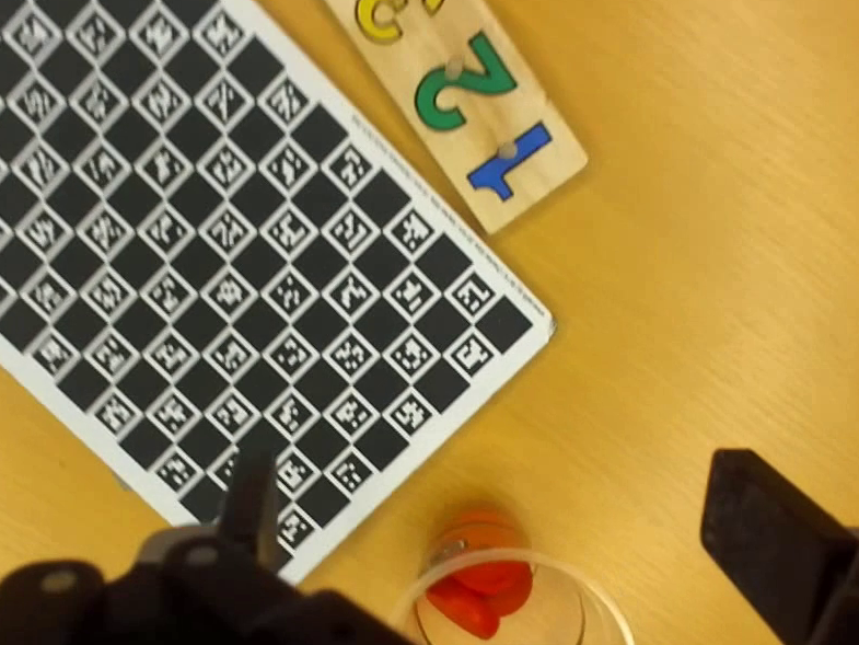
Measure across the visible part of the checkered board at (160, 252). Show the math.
Physical span ≈ 20.0 cm
Endpoints: (29, 390), (327, 80)
Apparent span = √((327 − 29)² + (390 − 80)²) = 430 px
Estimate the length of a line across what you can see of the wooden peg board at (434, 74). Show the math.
Physical span ≈ 5.3 cm
Endpoints: (396, 101), (502, 27)
Apparent span = √((502 − 396)² + (101 − 27)²) = 129 px
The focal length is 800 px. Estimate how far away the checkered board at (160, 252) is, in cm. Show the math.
Depth = focal length × physical span / apparent span = 800 × 20.0 / 430 = 37.2 cm
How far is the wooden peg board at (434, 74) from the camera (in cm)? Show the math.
Depth = focal length × physical span / apparent span = 800 × 5.3 / 129 = 32.9 cm
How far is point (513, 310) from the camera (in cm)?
36.7
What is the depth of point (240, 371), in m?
0.377
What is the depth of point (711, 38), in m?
0.343
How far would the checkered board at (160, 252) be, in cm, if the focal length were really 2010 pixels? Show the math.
Depth = focal length × physical span / apparent span = 2010 × 20.0 / 430 = 93.5 cm
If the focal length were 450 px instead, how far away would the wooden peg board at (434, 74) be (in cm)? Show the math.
Depth = focal length × physical span / apparent span = 450 × 5.3 / 129 = 18.5 cm
